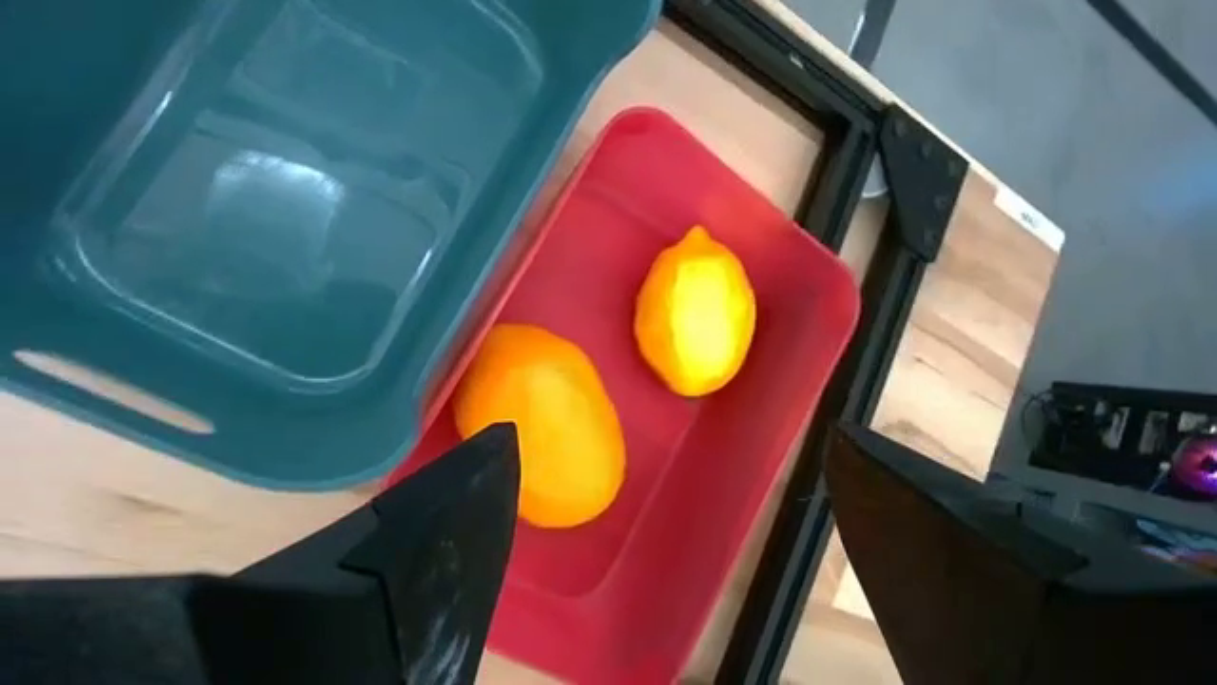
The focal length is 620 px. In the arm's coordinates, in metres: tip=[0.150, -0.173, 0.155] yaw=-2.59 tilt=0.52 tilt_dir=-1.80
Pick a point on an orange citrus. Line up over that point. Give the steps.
Orange citrus: at (542, 423)
Where the gripper would land: (526, 399)
Offset right in the picture ≈ 0.006 m
Offset up in the picture ≈ -0.008 m
Picture right, in the arm's axes = (cos(yaw), sin(yaw)) = (cos(-2.59), sin(-2.59)) = (-0.852, -0.524)
Picture up, in the arm's axes = (-sin(yaw), cos(yaw)) = (0.524, -0.852)
Move = offset right × picture right + offset up × picture up = 0.006 × (-0.852, -0.524) + (-0.008) × (0.524, -0.852) = (-0.009, 0.004) m
Goal = tip + move = (0.150, -0.173) + (-0.009, 0.004) = (0.141, -0.169) m
Length of the move = √((-0.009)² + 0.004²) = 0.010 m
Lined up before moving (within 0.02 m)? 0.010 < 0.02, so yes
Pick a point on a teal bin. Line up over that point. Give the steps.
Teal bin: at (288, 191)
Where the gripper would land: (526, 399)
Offset right in the picture ≈ -0.079 m
Offset up in the picture ≈ 0.076 m
Picture right, in the arm's axes = (cos(yaw), sin(yaw)) = (cos(-2.59), sin(-2.59)) = (-0.852, -0.524)
Picture up, in the arm's axes = (-sin(yaw), cos(yaw)) = (0.524, -0.852)
Move = offset right × picture right + offset up × picture up = -0.079 × (-0.852, -0.524) + 0.076 × (0.524, -0.852) = (0.107, -0.023) m
Goal = tip + move = (0.150, -0.173) + (0.107, -0.023) = (0.257, -0.196) m
Length of the move = √(0.107² + (-0.023)²) = 0.109 m
Lined up before moving (within 0.02 m)? 0.109 ≥ 0.02, so no
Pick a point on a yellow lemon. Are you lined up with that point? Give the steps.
Yellow lemon: at (695, 314)
Where the gripper would land: (526, 399)
Offset right in the picture ≈ 0.071 m
Offset up in the picture ≈ 0.031 m
Picture right, in the arm's axes = (cos(yaw), sin(yaw)) = (cos(-2.59), sin(-2.59)) = (-0.852, -0.524)
Picture up, in the arm's axes = (-sin(yaw), cos(yaw)) = (0.524, -0.852)
Move = offset right × picture right + offset up × picture up = 0.071 × (-0.852, -0.524) + 0.031 × (0.524, -0.852) = (-0.044, -0.064) m
Goal = tip + move = (0.150, -0.173) + (-0.044, -0.064) = (0.106, -0.237) m
Length of the move = √((-0.044)² + (-0.064)²) = 0.078 m
Lined up (within 0.02 m)? 0.078 ≥ 0.02, so no
